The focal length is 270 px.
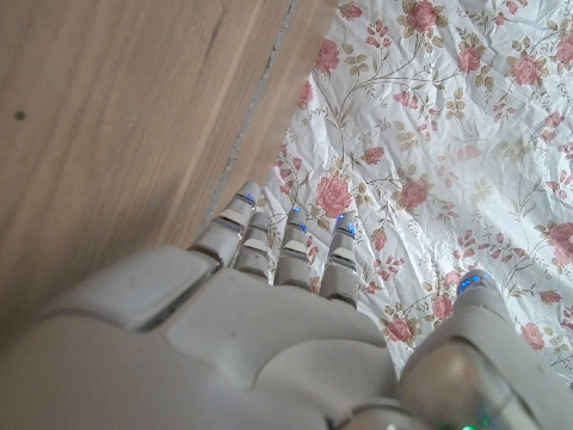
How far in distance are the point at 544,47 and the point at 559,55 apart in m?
0.04

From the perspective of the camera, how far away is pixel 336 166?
0.55m

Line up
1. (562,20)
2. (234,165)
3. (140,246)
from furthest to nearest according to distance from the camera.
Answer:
1. (562,20)
2. (234,165)
3. (140,246)

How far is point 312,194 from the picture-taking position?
55.2 centimetres

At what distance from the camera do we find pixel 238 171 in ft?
1.13

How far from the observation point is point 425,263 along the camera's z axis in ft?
1.76

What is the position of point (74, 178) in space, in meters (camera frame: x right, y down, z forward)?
(-0.087, -0.014, 0.126)

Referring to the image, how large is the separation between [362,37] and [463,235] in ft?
1.44

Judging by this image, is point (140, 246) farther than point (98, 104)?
Yes

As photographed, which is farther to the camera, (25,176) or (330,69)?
(330,69)

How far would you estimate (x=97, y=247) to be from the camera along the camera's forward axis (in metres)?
0.16

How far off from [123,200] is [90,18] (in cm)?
8.1

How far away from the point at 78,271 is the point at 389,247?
50.9 centimetres

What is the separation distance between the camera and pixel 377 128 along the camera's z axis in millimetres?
536

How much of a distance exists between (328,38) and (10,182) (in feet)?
1.90

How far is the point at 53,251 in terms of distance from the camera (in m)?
0.13

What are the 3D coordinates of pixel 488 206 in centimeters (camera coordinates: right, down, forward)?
(43.8, -1.8, 52.1)

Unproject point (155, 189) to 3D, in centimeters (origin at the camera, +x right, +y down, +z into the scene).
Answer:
(-8.2, -1.5, 18.6)

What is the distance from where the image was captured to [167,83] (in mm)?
158

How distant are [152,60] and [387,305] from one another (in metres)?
0.55

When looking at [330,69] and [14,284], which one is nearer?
[14,284]

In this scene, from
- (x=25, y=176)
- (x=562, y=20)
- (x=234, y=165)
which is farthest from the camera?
(x=562, y=20)

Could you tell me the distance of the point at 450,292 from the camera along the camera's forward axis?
52.7 cm
